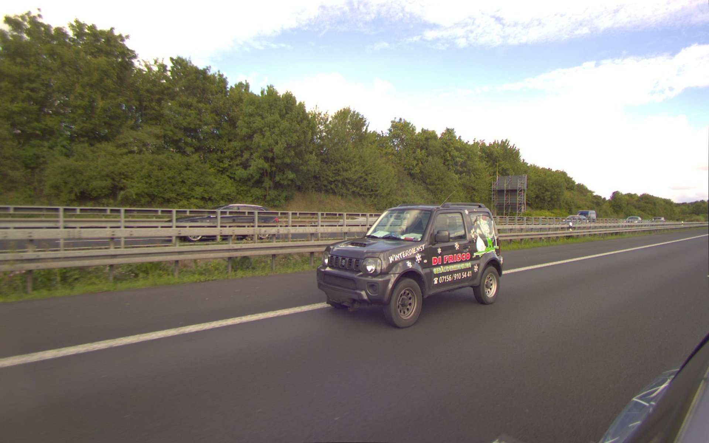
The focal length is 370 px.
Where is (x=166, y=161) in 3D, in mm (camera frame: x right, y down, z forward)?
(-13853, -4042, 27699)

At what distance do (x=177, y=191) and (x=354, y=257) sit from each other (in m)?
26.0

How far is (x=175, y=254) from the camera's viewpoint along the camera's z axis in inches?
331

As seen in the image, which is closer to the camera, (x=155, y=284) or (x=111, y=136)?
(x=155, y=284)

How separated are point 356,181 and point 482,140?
118ft

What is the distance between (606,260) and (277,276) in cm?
1205

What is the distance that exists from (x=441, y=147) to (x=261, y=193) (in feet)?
101

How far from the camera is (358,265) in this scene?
5.63 m

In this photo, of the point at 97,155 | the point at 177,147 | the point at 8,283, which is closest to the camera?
the point at 8,283

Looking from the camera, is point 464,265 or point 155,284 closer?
point 464,265

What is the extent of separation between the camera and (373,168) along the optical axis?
4349cm

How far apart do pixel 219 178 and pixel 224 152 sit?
113 inches

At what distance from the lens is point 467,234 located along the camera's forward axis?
21.1 ft

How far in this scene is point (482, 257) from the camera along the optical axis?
6.33 m

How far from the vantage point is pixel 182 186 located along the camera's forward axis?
92.2ft

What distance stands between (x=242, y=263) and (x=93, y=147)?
2318 cm

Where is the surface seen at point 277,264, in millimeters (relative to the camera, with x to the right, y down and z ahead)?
(-2205, 1385, 11101)

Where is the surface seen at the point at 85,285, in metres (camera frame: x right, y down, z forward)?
(-5.20, 1.29, 7.21)

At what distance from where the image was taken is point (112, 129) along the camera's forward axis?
1097 inches

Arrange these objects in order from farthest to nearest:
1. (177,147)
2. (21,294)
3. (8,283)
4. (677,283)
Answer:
(177,147) → (677,283) → (8,283) → (21,294)

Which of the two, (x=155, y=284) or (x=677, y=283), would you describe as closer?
(x=155, y=284)

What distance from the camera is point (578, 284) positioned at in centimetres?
830

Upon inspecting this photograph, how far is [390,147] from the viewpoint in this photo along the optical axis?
51.3 meters
